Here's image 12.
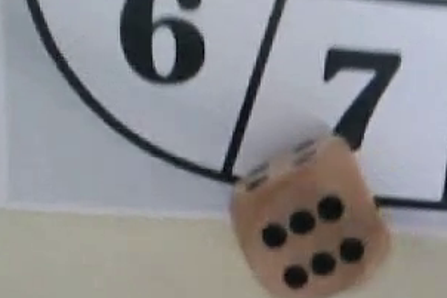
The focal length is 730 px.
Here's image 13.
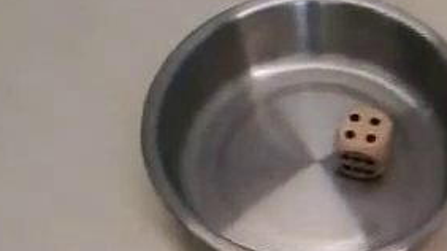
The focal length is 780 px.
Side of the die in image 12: right.
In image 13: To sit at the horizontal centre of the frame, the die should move left.
